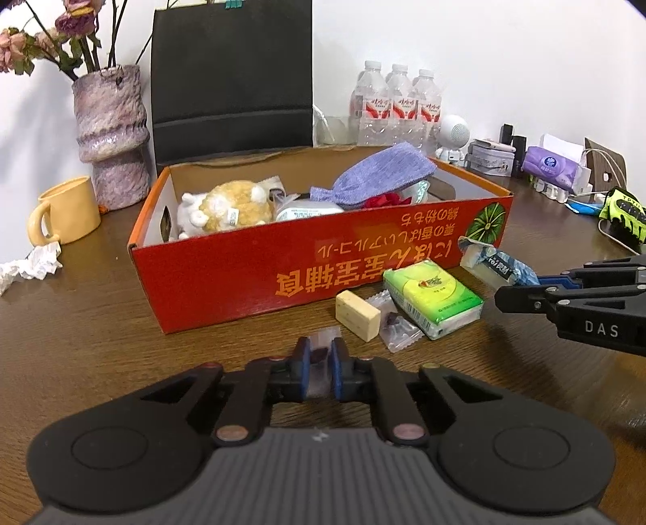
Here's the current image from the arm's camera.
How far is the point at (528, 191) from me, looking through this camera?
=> It's roughly 0.55 m from the lens.
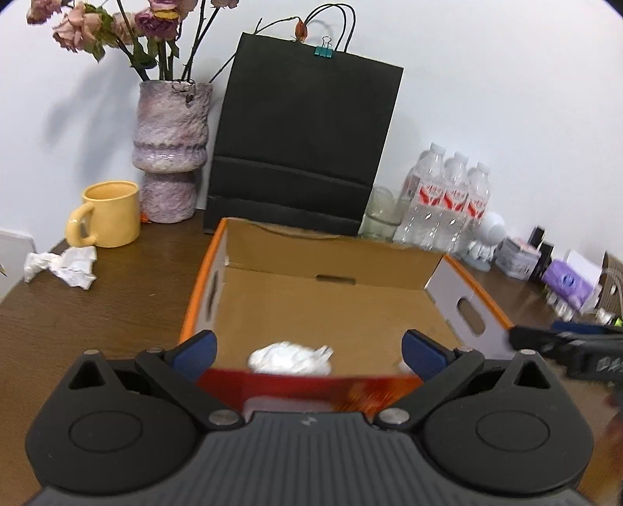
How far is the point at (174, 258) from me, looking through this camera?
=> It's roughly 0.38 m from the lens.
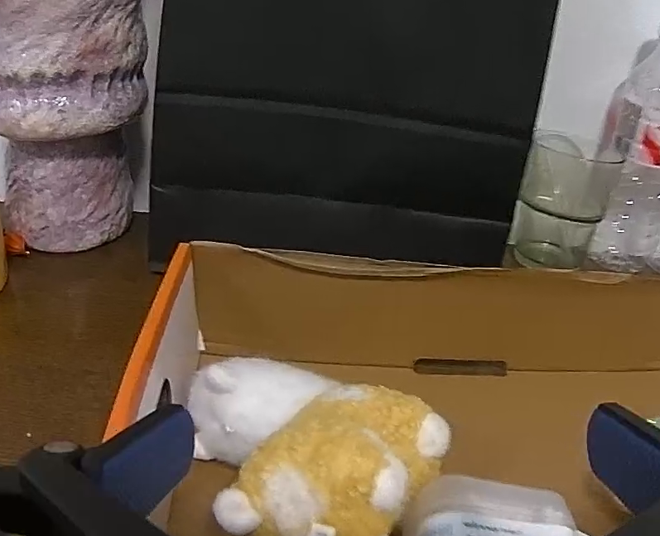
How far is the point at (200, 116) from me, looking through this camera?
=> It's roughly 0.39 m from the lens.
